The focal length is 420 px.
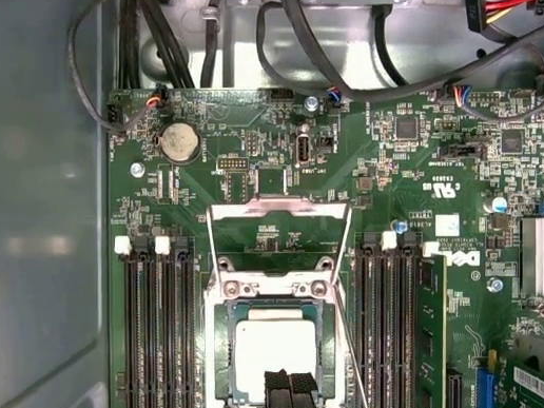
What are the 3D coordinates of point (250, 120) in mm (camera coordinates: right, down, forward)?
(-12, -45, 229)

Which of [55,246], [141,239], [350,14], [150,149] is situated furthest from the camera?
[350,14]

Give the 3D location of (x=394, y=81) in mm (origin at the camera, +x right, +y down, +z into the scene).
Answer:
(69, -68, 239)

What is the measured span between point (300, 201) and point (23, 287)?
134mm

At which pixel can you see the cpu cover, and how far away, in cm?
[278,205], 22.5 cm

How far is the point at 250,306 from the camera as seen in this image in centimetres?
21.9

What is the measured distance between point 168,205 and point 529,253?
0.638 ft

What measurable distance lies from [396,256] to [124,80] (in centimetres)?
18.1

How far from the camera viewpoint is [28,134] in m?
0.154

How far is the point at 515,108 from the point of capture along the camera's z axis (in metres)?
0.233

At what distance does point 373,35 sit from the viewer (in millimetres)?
246

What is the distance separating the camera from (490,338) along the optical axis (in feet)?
0.741

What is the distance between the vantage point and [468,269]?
228 mm

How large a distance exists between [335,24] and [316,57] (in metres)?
0.080

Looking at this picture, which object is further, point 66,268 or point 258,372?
point 258,372

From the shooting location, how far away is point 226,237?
0.225 metres

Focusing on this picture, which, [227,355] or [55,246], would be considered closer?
[55,246]

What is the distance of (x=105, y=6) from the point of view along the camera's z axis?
22.5 centimetres
